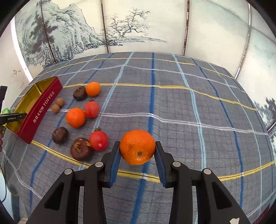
Is the orange mandarin at (137, 147)'s width under 70 millimetres? Yes or no?
yes
Tell me the distance from the viewpoint to the orange mandarin at (137, 147).
The distance from the camera to the orange mandarin at (137, 147) is 98 millimetres.
